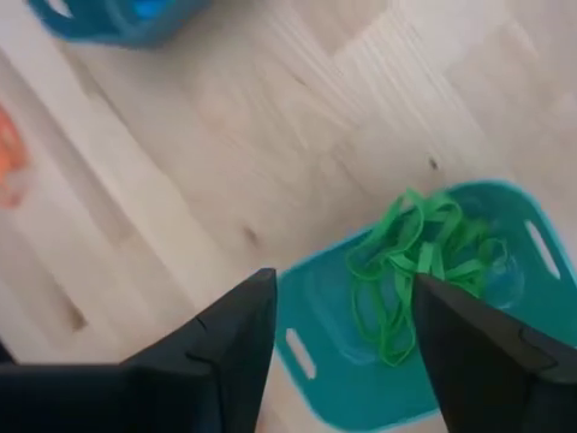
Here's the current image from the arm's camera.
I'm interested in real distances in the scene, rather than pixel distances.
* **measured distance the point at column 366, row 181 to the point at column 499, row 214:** 8.1 cm
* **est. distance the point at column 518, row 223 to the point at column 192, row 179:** 20.9 cm
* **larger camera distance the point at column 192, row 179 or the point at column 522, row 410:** The point at column 192, row 179
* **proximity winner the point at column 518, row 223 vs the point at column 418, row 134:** The point at column 518, row 223
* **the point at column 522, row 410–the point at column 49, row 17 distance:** 27.9 cm
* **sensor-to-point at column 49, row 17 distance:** 22.6 cm
